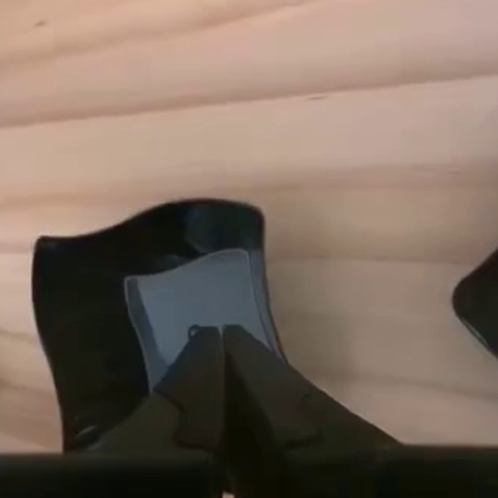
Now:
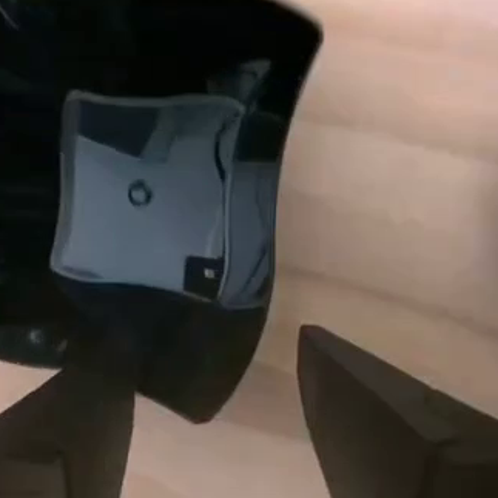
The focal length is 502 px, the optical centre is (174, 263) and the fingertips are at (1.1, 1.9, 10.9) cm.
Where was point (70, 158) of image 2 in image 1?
[139, 321]
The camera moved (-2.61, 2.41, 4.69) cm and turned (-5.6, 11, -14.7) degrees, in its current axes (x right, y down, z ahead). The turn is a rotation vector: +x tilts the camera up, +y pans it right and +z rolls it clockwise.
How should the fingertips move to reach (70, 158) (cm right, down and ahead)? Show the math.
Match in image 1: (139, 321)
Lens distortion: small
Without the rotation = (139, 321) rotated by (5.6, -11, 14.7) degrees = (33, 250)
Parallax in y = 250 - 158 = 92 px
Pixels from centre = 250 - 263 = -13 px
Depth = (focal length * move down - pixels from centre * move ahead) / parallax = (502 * 2.41 - (-13) * 4.69) / 92 = (1209.82 - (-60.97)) / 92 = 1270.79 / 92 = 13.8 cm
Right of the camera = (x - centre x) * depth / focal length = (70 - 174) * 13.8 / 502 = -2.9 cm
Down from the camera = (y - centre y) * depth / focal length = (158 - 263) * 13.8 / 502 = -2.9 cm
Offset = (right, down, depth) - fingertips = (-2.9, -2.9, 13.8) - (1.1, 1.9, 10.9) = (-4.0, -4.8, 2.9) cm
If I closed now, would that point be between the fingertips? no
